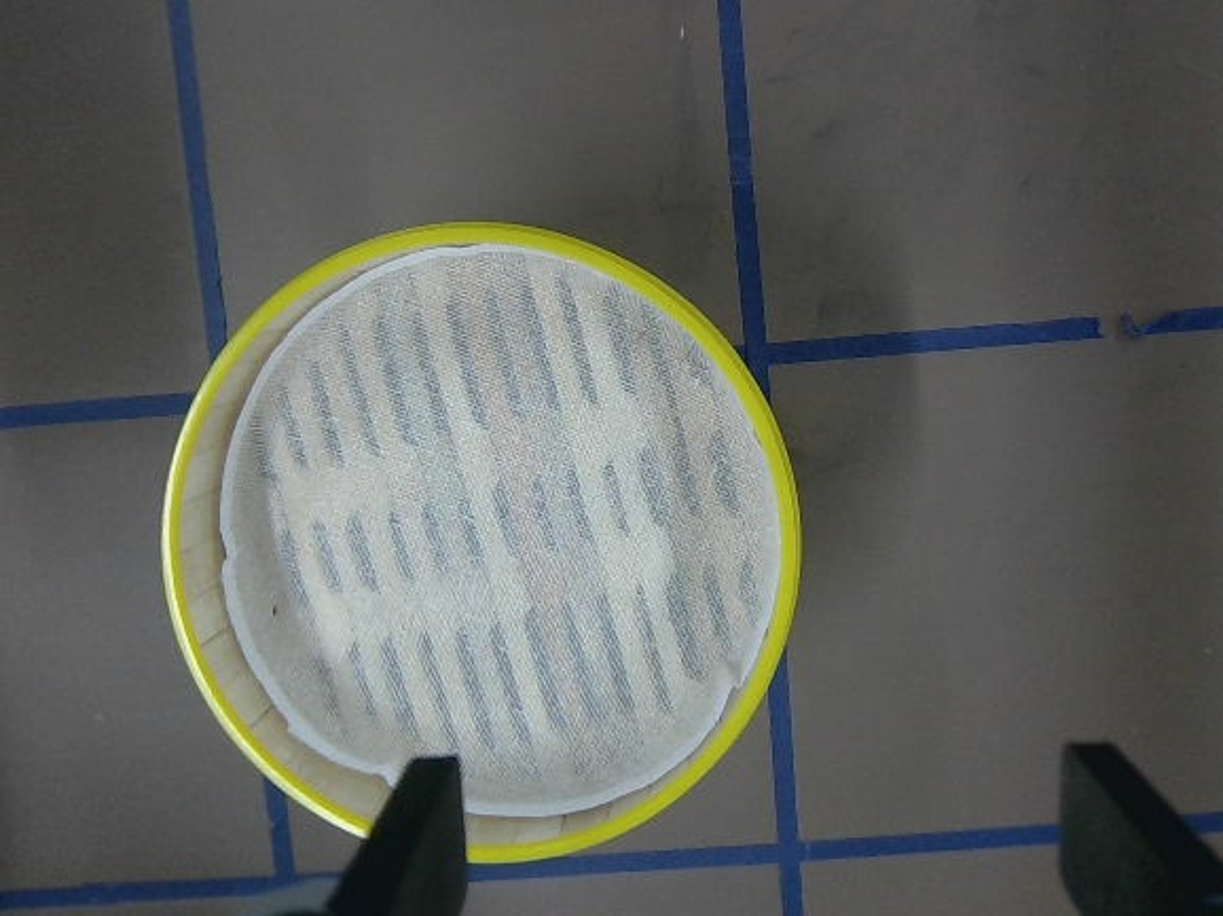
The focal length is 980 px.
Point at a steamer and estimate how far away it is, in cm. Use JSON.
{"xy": [483, 536], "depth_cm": 38.6}
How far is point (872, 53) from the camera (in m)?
0.430
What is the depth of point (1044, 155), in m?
0.433
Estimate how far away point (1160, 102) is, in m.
0.430
